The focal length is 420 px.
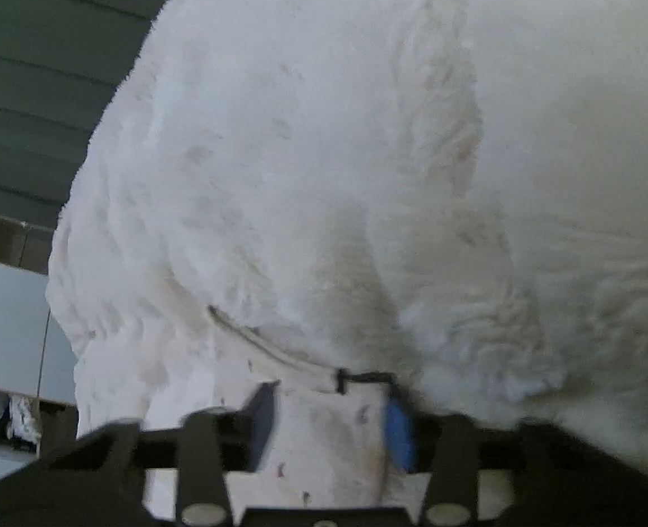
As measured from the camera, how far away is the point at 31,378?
182.0cm

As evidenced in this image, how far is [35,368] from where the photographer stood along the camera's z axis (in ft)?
6.06

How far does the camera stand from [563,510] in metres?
0.05

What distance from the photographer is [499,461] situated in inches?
3.13

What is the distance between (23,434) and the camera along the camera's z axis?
68.59 inches

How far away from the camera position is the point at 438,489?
0.203ft
